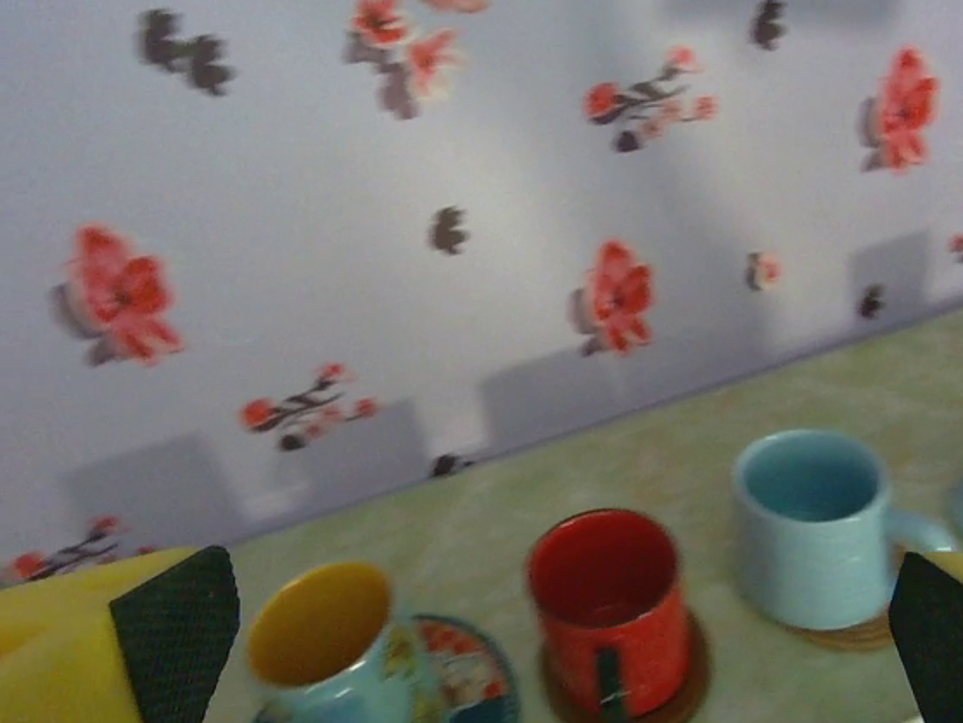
how far to strafe and how far to raise or lower to aim at the teal mug at [308, 649]
A. right by 14.0 centimetres, then up by 26.5 centimetres
B. right by 14.0 centimetres, then down by 26.5 centimetres
C. left by 14.0 centimetres, then up by 26.5 centimetres
D. left by 14.0 centimetres, then down by 26.5 centimetres
Answer: D
Is the cup at [813, 490] rightward of where the gripper currently is?
A. No
B. Yes
Answer: B
Is the cup at [813, 490] still farther away than 57 centimetres along the line the tool tip is pointing?
A. Yes
B. No
Answer: B
